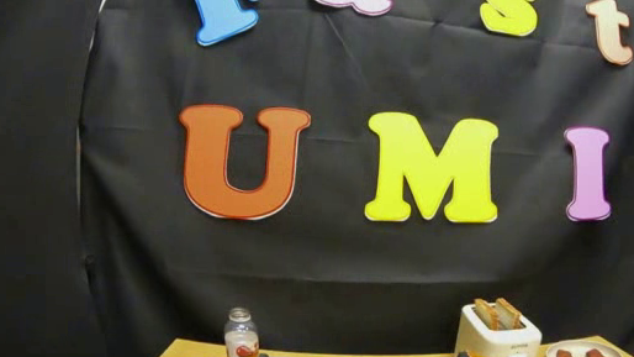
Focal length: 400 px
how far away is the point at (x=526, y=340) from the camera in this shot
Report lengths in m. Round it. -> 0.54
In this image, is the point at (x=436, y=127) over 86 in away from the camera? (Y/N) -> N.
